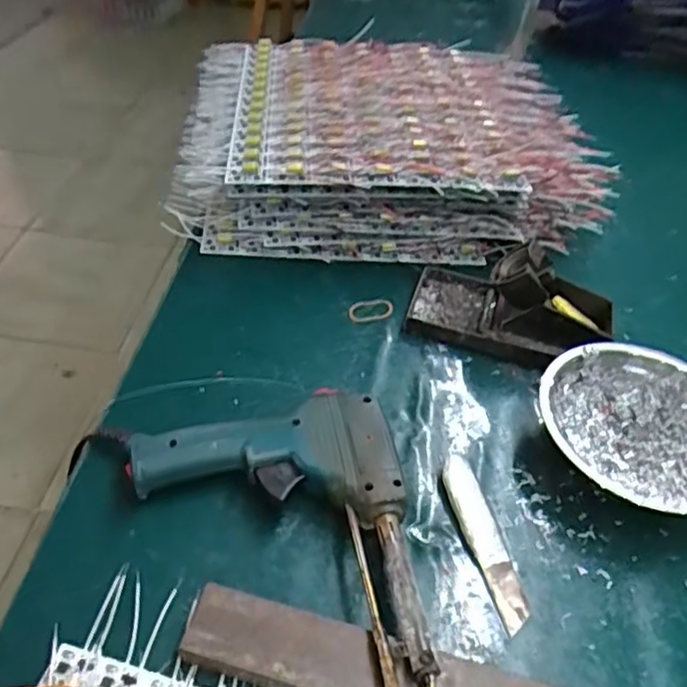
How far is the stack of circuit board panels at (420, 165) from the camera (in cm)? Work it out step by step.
Edge pixels: (176, 153), (619, 168)
True size ≈ 40.9 cm
Size in the image = √((619 − 176)² + (168 − 153)²) = 443 px
Focal length ≈ 640 px
Depth = focal length × true size ÷ size in the image = 640 × 40.9 ÷ 443 = 59.1 cm
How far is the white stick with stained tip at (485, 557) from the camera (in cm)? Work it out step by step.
Edge pixels: (449, 455), (520, 630)
True size ≈ 10.6 cm
Size in the image = √((520 − 449)² + (630 − 455)²) = 189 px
Depth = focal length × true size ÷ size in the image = 640 × 10.6 ÷ 189 = 35.9 cm
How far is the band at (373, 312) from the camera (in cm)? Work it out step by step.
Edge pixels: (347, 314), (393, 308)
True size ≈ 3.6 cm
Size in the image = √((393 − 347)² + (314 − 308)²) = 46 px
Depth = focal length × true size ÷ size in the image = 640 × 3.6 ÷ 46 = 50.1 cm
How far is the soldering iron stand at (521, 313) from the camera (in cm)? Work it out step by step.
Edge pixels: (419, 276), (613, 330)
True size ≈ 14.7 cm
Size in the image = √((613 − 419)² + (330 − 276)²) = 201 px
Depth = focal length × true size ÷ size in the image = 640 × 14.7 ÷ 201 = 46.8 cm
